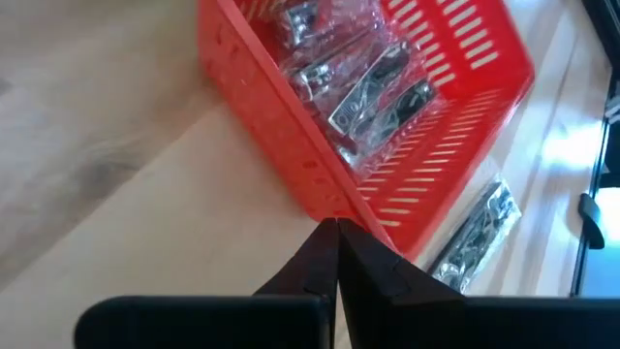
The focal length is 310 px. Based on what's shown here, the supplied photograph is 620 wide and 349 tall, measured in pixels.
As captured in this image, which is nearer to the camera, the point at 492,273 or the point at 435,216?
the point at 435,216

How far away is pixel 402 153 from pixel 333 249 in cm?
11.0

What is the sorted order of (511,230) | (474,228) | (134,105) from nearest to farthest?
(134,105) < (474,228) < (511,230)

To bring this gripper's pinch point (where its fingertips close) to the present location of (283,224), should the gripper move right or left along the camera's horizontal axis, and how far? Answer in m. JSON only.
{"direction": "left", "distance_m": 0.023}

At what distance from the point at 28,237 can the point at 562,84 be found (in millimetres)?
469

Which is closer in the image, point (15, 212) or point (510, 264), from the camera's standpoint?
point (15, 212)

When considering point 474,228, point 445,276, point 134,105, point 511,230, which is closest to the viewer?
point 134,105

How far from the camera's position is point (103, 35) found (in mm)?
116

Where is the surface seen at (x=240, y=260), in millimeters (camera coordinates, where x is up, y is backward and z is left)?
(-35, -132, 30)

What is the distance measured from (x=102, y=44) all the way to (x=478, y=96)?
19.1 cm

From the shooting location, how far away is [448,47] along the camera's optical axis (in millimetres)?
188

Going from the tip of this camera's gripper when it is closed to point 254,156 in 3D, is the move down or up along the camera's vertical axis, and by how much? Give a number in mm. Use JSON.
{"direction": "up", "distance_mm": 29}

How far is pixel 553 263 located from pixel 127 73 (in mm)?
352

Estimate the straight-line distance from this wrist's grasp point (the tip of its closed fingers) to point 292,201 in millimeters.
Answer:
45

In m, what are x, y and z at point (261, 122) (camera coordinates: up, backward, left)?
(0.022, -0.125, 0.020)

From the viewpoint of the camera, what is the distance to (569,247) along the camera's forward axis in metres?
0.302

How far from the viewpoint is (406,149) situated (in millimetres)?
177

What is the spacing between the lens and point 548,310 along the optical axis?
1.35 inches

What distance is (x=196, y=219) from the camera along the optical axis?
0.410 ft

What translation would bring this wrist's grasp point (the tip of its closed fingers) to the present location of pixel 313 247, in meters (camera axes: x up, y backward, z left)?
(0.001, 0.030, 0.010)

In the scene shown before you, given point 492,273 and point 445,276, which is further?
point 492,273

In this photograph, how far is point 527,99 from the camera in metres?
0.300

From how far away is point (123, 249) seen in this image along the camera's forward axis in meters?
0.111

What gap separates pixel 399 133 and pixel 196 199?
0.383 ft

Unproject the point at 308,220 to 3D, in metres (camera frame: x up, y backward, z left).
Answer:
(-0.021, -0.152, 0.002)

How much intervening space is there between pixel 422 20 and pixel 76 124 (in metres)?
0.183

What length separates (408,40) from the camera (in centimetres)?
18.9
